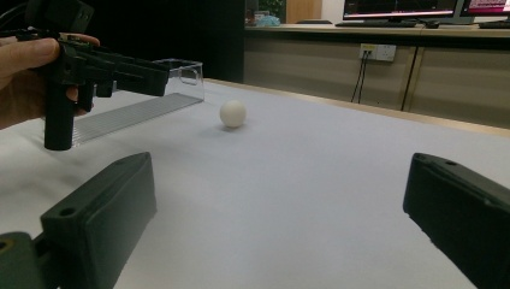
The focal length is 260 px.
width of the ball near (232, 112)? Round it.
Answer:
roughly 0.04 m
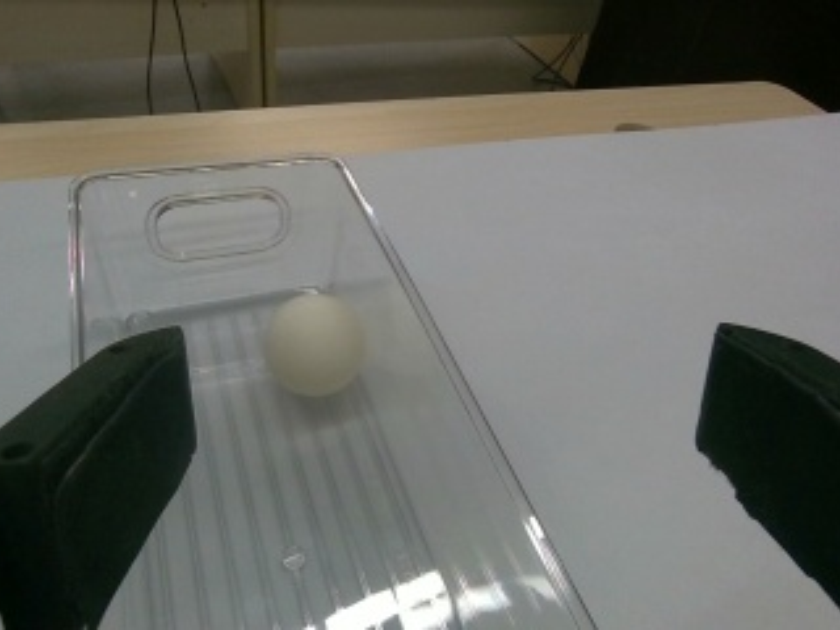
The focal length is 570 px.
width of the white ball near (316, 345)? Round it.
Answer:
roughly 0.04 m
